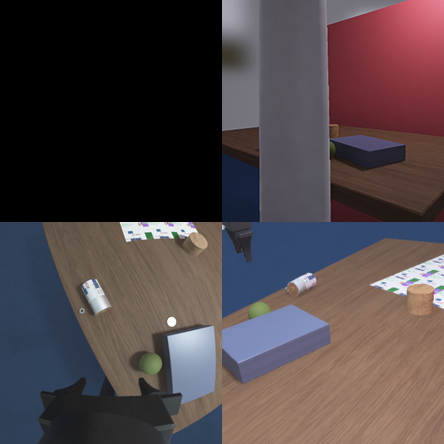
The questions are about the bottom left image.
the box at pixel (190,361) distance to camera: 20.7 centimetres
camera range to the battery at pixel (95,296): 21.7 centimetres
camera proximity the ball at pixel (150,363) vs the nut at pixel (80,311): the ball
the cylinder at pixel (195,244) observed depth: 18.5 centimetres
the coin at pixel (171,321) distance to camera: 23.9 centimetres
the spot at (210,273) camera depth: 22.4 centimetres
